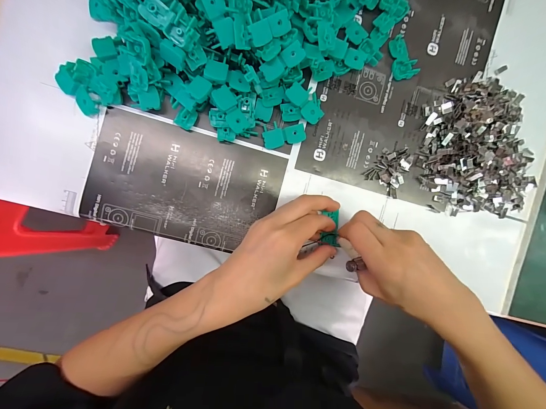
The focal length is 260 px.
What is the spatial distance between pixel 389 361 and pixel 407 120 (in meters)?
1.063

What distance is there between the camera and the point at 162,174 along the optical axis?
0.826 feet

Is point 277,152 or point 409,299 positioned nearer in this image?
point 409,299

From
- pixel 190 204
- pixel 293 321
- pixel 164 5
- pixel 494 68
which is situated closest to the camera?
pixel 164 5

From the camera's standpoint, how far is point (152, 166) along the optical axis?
250mm

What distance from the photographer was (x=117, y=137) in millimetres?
244

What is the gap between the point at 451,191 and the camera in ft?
0.945

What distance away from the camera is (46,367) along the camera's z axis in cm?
23.8

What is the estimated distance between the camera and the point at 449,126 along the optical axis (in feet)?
0.917

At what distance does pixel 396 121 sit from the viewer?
0.281 meters

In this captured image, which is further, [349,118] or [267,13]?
[349,118]

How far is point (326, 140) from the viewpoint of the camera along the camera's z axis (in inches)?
10.71

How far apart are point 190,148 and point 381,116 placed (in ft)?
0.675

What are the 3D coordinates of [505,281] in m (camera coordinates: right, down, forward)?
(0.282, 0.093, 0.309)

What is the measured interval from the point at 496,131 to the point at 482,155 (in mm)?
37

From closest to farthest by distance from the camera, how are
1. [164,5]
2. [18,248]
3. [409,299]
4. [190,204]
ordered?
[164,5] < [409,299] < [190,204] < [18,248]

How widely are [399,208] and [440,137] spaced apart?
8.9cm

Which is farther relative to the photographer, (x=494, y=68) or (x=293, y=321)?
(x=293, y=321)

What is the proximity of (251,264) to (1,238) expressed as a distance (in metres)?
0.585

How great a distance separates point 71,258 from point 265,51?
972 millimetres

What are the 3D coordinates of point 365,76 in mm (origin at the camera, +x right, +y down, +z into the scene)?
(100, -137, 274)

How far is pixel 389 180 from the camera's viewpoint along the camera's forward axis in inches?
11.04

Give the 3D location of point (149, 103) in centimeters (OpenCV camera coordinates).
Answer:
(-11.4, -9.4, 23.6)
